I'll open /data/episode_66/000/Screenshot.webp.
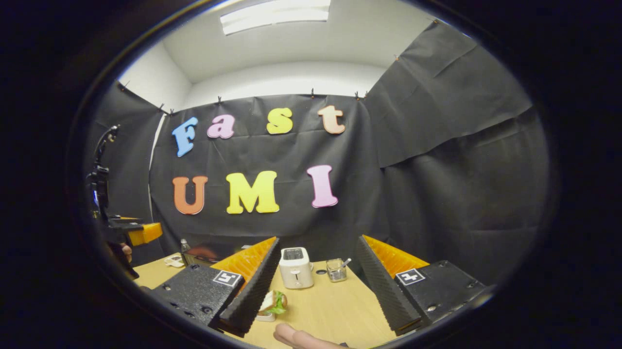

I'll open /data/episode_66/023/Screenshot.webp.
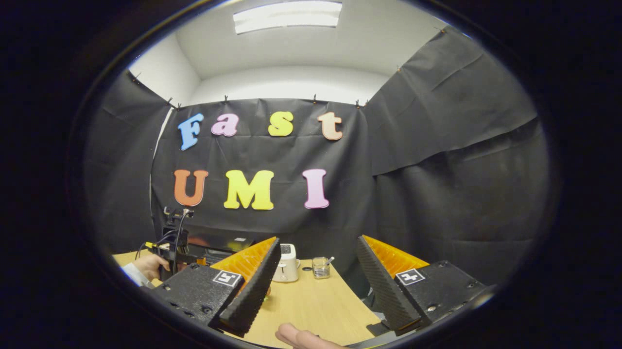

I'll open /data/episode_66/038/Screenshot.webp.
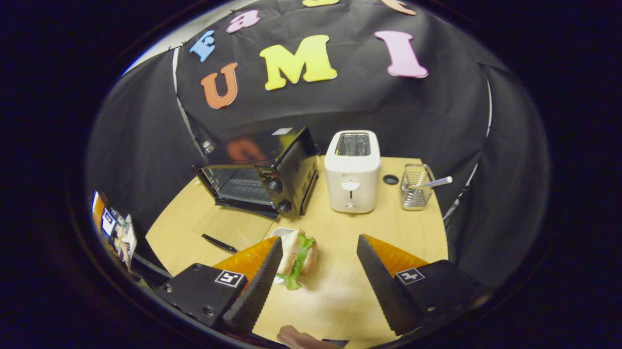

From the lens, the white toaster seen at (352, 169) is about 32 centimetres away.
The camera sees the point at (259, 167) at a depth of 31 centimetres.
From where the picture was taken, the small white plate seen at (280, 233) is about 35 centimetres away.
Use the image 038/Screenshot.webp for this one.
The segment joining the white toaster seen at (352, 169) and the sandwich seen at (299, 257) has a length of 22 centimetres.
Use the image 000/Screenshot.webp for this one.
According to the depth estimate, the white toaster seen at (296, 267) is 50 centimetres from the camera.
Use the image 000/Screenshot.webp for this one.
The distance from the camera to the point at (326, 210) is 103 centimetres.
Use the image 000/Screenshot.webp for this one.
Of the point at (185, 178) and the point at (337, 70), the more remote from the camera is the point at (337, 70).
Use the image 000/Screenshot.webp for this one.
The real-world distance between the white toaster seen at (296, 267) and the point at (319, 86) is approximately 160 centimetres.
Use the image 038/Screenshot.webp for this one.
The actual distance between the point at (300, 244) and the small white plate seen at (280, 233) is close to 13 centimetres.
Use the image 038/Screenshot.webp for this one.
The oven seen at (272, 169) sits 31 centimetres from the camera.
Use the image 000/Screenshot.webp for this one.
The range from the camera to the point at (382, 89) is 87 centimetres.
